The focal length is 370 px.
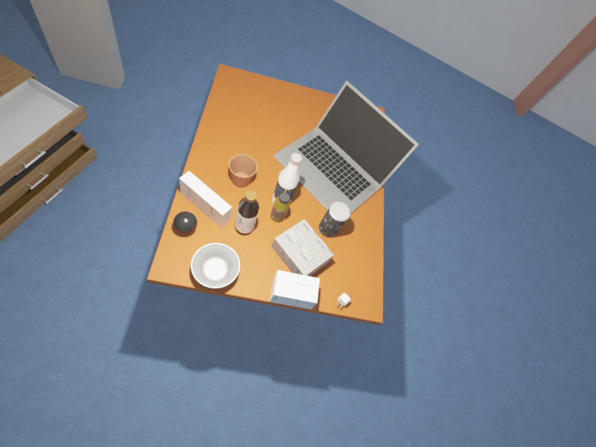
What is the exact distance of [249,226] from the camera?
107.2cm

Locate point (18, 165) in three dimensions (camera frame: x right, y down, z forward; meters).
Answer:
(-1.133, -0.237, 1.507)

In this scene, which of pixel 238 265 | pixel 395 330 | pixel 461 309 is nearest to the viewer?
pixel 238 265

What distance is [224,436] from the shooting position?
1.563 m

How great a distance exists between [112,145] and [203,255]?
1387 mm

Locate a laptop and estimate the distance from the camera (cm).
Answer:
(349, 151), 133.0 cm

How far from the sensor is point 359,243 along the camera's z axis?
120.2 centimetres

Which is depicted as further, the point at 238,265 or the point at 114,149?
the point at 114,149

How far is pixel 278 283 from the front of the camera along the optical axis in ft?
3.298

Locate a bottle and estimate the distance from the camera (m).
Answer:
[280,208], 1.097 m

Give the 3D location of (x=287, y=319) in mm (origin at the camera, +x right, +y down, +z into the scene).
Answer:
(-50, 476, 1848)

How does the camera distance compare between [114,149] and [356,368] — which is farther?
[114,149]

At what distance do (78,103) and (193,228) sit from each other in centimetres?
163.0

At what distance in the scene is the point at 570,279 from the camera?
7.777 feet

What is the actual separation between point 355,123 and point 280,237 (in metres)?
0.503

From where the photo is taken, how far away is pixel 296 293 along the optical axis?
1004 mm

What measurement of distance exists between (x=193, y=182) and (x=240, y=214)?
177 mm

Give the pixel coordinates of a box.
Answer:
[302,249]

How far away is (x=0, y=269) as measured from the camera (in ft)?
5.453

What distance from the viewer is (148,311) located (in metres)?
1.721
